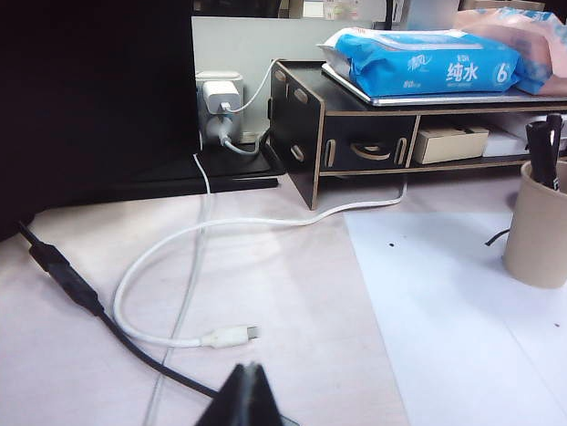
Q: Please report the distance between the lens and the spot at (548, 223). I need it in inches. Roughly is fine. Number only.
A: 13
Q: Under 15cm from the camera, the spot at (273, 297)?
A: no
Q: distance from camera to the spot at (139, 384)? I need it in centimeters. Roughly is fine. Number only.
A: 26
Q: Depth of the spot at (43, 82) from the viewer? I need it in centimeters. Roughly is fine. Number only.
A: 30
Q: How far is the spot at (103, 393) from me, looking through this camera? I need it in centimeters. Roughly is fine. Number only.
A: 26
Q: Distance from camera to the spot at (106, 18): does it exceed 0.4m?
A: no
